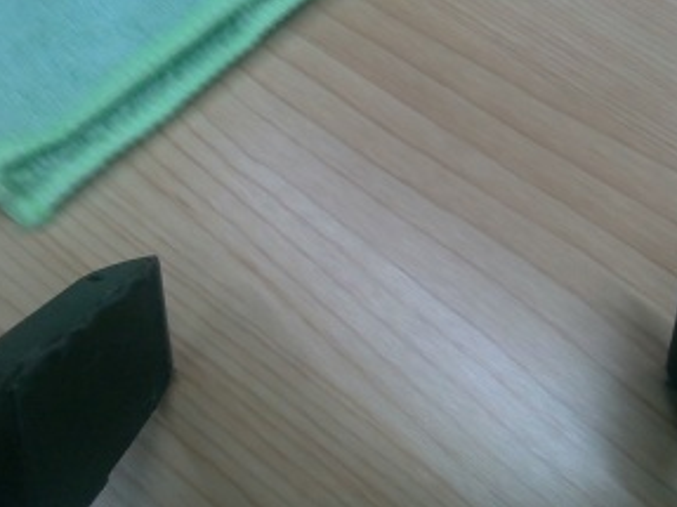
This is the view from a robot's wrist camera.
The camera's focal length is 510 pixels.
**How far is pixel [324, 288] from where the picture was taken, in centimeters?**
Roughly 10.4 centimeters.

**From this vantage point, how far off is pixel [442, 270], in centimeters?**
Roughly 10.4 centimeters.

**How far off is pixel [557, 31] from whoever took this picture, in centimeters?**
Roughly 12.9 centimeters.

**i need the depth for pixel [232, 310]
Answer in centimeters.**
Roughly 10.4 centimeters.

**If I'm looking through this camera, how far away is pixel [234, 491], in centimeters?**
Roughly 9.0 centimeters.

